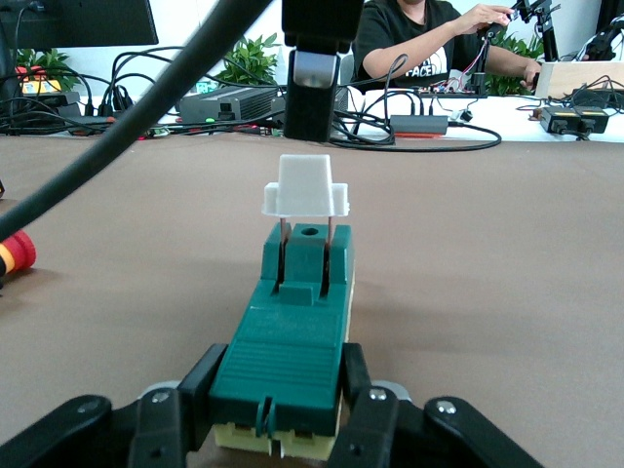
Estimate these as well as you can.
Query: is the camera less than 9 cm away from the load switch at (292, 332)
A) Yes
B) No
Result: B
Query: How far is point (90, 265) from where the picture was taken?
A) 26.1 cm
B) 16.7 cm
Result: A
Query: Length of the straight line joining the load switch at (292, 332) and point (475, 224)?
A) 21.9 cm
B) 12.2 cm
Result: A
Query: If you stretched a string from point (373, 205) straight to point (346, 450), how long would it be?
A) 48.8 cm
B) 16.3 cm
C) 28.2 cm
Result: C
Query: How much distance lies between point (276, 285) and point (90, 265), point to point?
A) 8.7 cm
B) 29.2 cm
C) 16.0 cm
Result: C
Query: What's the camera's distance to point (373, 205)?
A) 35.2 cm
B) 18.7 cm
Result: A
